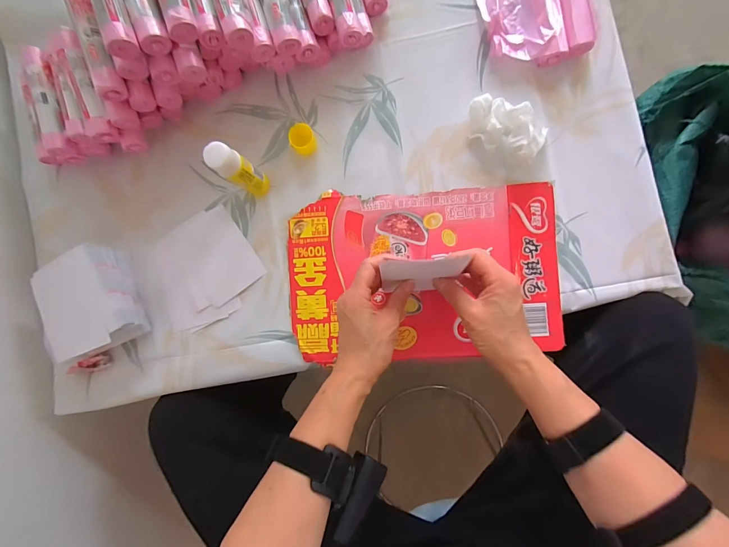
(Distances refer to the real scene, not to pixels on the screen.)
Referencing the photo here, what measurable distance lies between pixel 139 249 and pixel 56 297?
0.10m

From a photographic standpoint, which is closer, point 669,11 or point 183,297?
point 183,297

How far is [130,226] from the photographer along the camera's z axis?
0.44 meters

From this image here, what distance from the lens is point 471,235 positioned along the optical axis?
16.14 inches

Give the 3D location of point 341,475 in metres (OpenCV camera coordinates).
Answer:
(-0.019, 0.169, 0.285)

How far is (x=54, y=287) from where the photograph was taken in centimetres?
39.6

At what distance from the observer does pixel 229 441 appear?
0.46m

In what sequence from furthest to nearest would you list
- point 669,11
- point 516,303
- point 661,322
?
point 669,11 → point 661,322 → point 516,303

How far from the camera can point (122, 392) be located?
44.2 centimetres

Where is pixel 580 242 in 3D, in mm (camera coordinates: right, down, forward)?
(254, -36, 401)

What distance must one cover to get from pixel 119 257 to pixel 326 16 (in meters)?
0.38

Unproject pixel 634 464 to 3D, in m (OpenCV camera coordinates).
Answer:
(0.204, 0.144, 0.257)

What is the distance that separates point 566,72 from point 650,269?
247mm

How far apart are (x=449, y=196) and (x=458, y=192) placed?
0.01 metres

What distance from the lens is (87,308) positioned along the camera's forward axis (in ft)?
1.32

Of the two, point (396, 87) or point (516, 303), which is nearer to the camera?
point (516, 303)

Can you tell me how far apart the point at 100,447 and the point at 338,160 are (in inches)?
21.81

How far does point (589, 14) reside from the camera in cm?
37.6

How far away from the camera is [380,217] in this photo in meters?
0.42

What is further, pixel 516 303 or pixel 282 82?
pixel 282 82

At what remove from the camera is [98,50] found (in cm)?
34.3

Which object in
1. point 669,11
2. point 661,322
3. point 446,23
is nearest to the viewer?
point 661,322

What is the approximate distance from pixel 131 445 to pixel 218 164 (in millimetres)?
509
